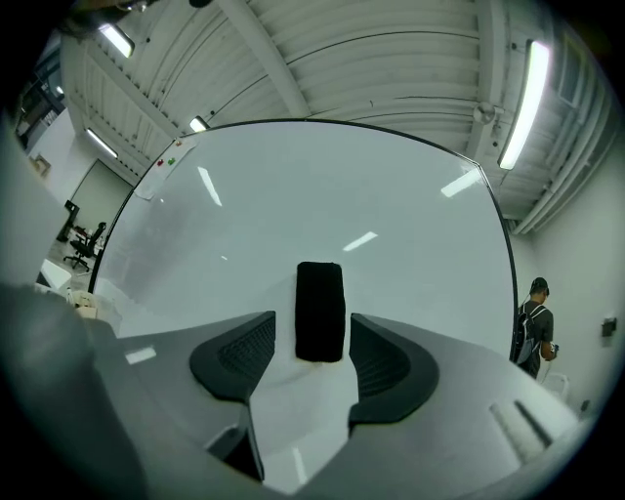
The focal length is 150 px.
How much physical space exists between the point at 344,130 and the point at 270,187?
0.773 ft

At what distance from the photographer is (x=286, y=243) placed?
7.99 inches

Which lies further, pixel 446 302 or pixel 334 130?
pixel 334 130

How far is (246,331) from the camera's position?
0.061 metres

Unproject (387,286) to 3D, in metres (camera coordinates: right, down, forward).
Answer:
(0.096, 0.051, 0.176)

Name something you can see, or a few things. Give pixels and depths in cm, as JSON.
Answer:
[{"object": "eraser", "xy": [319, 311], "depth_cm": 15.7}]

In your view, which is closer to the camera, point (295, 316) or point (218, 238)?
point (295, 316)

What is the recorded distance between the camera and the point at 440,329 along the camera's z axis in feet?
0.491

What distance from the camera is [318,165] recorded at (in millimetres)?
252

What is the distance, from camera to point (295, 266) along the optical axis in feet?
0.629

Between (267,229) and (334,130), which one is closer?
(267,229)

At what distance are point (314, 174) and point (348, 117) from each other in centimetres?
130.8

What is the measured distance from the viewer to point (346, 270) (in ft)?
0.611

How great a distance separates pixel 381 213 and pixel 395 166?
12.6cm

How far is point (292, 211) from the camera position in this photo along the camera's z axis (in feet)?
0.722

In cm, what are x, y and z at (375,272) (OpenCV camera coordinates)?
(8.2, 3.4, 18.3)

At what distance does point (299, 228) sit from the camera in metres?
0.210

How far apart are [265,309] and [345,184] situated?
0.226 meters
